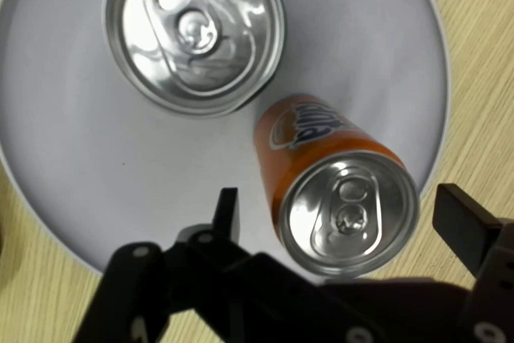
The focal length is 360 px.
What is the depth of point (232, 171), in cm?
23.8
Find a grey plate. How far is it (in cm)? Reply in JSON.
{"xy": [119, 167], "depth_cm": 23.1}
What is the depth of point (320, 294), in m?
0.08
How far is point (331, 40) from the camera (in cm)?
21.4
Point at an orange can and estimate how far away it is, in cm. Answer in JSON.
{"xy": [341, 193], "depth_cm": 13.3}
